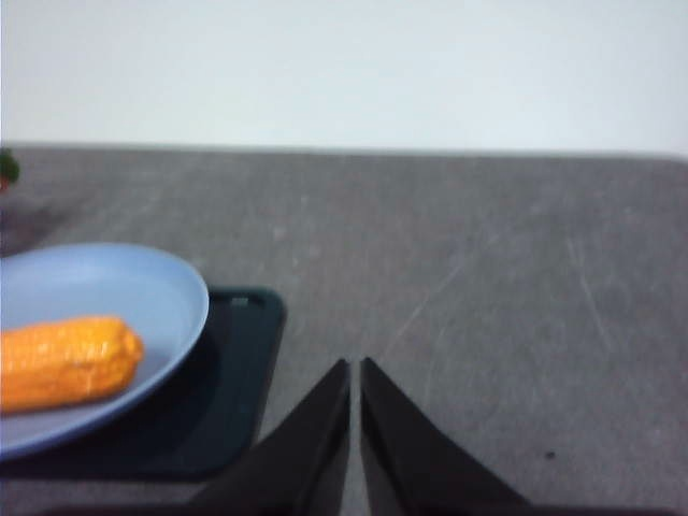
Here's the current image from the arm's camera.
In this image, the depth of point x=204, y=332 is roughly 13 in.
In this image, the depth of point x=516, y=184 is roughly 23 in.
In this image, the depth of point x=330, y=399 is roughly 4 in.
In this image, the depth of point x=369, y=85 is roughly 26 in.
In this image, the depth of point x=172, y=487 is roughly 9 in.
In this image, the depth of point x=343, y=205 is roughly 21 in.
